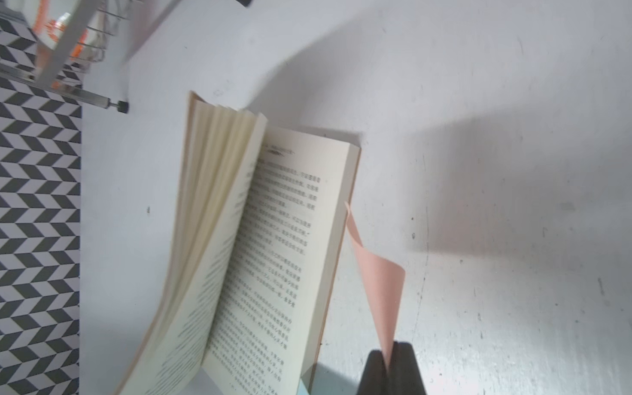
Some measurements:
The depth at the book seen at [274, 246] is two hundred twenty-three millimetres.
The depth at the point at [569, 29] is one hundred nine millimetres.
The depth at the point at [31, 335] is five hundred ninety-three millimetres.
The depth at the point at [625, 263] is ninety-seven millimetres.
The depth at the point at [69, 150] is six hundred forty-three millimetres.
The depth at the point at [221, 53] is two hundred eighty-seven millimetres.
